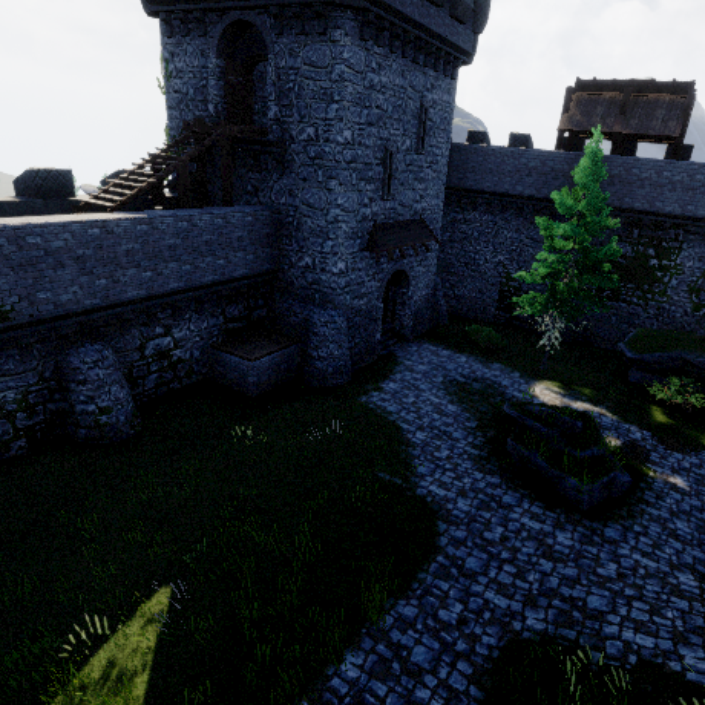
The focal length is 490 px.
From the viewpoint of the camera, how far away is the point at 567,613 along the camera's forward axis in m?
9.96

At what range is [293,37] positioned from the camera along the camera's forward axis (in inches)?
720

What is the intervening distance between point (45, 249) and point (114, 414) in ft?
17.2

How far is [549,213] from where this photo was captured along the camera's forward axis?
27.7 metres

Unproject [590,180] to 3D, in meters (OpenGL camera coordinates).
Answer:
(9.82, 7.08, -19.21)

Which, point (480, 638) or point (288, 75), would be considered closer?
point (480, 638)

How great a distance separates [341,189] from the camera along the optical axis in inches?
754

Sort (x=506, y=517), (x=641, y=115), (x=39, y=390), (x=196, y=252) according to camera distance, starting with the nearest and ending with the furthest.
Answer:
(x=506, y=517), (x=39, y=390), (x=196, y=252), (x=641, y=115)

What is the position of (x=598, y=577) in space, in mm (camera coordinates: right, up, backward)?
(5688, -5187, -10760)

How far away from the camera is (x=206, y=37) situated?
811 inches

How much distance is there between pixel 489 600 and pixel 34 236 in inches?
575

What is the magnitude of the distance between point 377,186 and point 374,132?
2.12 meters

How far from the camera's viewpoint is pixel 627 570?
10.9m

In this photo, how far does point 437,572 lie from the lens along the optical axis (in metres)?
11.4

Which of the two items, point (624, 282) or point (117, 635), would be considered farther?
point (624, 282)

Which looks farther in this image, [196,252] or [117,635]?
[196,252]

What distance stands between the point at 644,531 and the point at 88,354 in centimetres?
1678

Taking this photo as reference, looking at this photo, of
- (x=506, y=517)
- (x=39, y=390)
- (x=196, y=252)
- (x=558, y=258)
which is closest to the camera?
(x=506, y=517)

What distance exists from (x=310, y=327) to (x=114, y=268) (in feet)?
24.9

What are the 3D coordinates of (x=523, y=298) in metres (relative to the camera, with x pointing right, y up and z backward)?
(7.86, 2.48, -21.71)

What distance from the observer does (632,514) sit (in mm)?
13048

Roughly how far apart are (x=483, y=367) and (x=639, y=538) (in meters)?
12.0

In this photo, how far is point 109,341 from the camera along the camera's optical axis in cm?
1697
